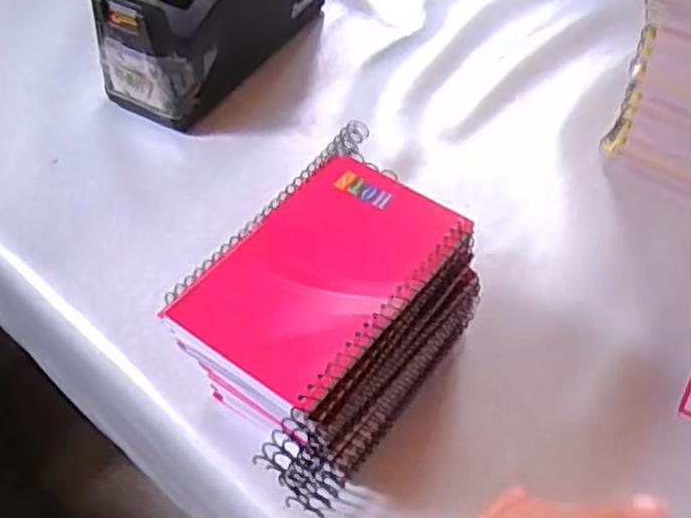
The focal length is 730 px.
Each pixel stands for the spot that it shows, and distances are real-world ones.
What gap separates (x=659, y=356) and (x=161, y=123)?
38.5 centimetres

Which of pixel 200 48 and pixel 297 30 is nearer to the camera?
pixel 200 48

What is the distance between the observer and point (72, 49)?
1.951 feet

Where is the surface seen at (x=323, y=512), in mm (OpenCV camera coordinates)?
(-11, 127, 356)

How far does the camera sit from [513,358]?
42.1 centimetres

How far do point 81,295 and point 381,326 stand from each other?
0.22 meters

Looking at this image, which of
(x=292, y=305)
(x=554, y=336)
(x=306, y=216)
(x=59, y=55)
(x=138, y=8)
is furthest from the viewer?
(x=59, y=55)

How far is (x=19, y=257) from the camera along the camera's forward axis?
1.542 ft

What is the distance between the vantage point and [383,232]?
349 millimetres

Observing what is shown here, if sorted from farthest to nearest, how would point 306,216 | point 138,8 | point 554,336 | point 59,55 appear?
1. point 59,55
2. point 138,8
3. point 554,336
4. point 306,216

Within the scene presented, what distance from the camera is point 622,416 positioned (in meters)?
0.39

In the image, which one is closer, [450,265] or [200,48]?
[450,265]

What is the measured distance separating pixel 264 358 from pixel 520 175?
11.06 inches

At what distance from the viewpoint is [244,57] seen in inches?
22.33

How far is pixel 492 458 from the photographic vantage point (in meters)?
0.38

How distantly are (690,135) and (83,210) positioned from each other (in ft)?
1.33

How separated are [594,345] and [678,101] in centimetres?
17.2

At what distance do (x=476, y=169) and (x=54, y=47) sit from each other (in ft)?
1.15

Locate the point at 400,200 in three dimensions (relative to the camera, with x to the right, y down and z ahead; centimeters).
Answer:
(2.8, -2.9, 36.3)

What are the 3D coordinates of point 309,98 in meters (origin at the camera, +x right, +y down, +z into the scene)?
(-0.027, -0.123, 0.570)

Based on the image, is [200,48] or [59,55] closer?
[200,48]

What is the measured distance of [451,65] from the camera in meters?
0.60

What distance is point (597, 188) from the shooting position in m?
0.51
